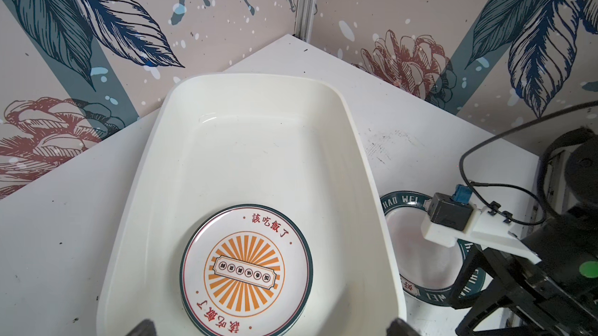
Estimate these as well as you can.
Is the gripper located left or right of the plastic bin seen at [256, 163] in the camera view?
right
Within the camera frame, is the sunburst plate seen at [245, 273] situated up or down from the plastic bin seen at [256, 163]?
down
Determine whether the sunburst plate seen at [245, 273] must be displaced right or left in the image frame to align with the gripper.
right
